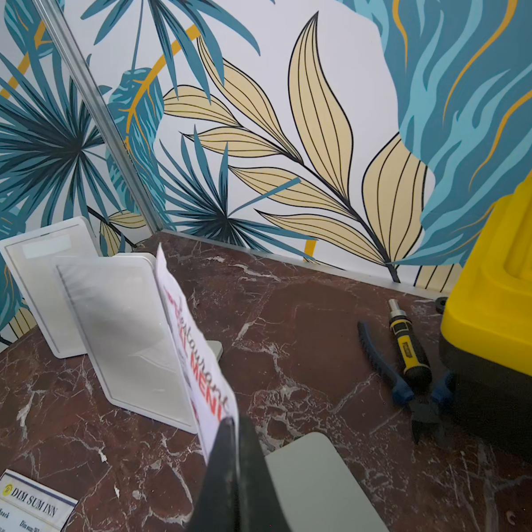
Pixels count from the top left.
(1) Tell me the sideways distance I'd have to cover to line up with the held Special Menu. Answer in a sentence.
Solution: Measured sideways from the fingers, the position of the held Special Menu is 1.3 centimeters left.
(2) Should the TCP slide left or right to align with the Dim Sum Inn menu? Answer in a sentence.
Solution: Compared with the jaws, the Dim Sum Inn menu is off to the left.
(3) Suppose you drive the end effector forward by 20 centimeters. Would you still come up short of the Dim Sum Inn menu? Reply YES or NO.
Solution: NO.
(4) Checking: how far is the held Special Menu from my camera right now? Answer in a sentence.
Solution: Judging by eye, the held Special Menu is 10.7 centimeters from the camera.
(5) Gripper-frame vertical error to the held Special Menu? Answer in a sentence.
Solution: Viewed through the wrist-mounted camera, the held Special Menu is displaced vertically from the gripper's boresight by 0.8 centimeters up.
